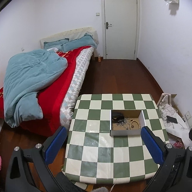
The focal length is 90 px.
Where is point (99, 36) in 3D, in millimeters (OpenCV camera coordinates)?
(68, -1458, 1853)

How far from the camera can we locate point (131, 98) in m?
0.596

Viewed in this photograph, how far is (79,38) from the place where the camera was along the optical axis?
1.812m

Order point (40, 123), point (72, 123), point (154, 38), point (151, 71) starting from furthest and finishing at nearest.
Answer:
point (151, 71) → point (154, 38) → point (40, 123) → point (72, 123)

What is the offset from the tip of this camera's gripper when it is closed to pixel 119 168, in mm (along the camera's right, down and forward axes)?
(85, 277, 169)

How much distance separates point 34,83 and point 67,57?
0.870m

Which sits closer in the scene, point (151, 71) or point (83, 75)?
point (83, 75)

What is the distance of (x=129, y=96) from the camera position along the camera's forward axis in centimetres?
61.9

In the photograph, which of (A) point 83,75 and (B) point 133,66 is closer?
(A) point 83,75

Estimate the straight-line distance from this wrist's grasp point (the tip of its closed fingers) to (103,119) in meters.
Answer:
0.386

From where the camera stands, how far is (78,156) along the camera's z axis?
356mm

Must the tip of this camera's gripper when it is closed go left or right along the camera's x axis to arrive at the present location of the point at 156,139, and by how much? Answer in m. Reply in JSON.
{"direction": "right", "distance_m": 0.051}

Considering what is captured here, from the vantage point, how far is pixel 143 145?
35.8 cm

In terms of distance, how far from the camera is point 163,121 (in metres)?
0.702

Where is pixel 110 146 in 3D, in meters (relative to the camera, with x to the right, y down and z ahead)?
(0.068, 0.241, 0.383)

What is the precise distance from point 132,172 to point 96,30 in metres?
2.417

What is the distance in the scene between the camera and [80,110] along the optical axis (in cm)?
56.4

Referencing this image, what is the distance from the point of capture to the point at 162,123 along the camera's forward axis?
422 mm

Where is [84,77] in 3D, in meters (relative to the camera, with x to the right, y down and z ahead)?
(-0.125, -0.194, 0.932)

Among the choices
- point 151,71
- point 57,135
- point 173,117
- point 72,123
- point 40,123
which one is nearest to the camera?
point 57,135

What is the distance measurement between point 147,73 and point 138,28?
118.7 cm

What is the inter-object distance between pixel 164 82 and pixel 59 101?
54.66 inches

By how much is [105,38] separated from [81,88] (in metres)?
1.438

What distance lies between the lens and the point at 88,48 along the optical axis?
1.560 meters

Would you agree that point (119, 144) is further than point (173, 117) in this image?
No

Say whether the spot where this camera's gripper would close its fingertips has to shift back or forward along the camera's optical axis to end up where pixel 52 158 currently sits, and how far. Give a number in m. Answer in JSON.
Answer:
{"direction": "back", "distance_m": 0.062}

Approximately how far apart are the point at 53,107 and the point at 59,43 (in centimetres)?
197.2
